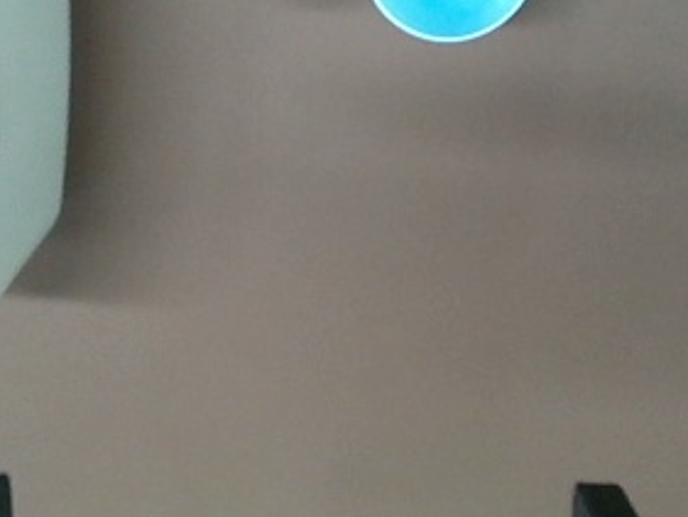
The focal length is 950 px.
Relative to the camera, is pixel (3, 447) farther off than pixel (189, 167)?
yes
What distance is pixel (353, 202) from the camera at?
The z-distance from the camera to pixel (353, 202) is 0.550 m.
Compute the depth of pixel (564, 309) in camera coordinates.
Pixel (564, 309) appears at a camera distance of 0.576 m.
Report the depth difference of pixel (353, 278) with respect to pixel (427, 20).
The depth gap between pixel (427, 20) and the farther pixel (353, 278) is 0.144 m.
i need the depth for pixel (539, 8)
The depth of pixel (539, 8) is 0.491 m.
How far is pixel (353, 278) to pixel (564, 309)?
The actual distance between pixel (353, 278) and pixel (564, 309) is close to 0.128 m.
